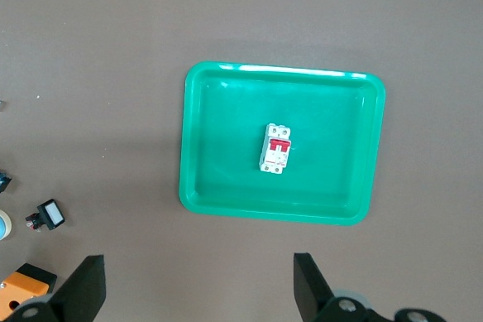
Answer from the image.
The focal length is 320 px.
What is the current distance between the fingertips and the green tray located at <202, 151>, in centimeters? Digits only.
41.8
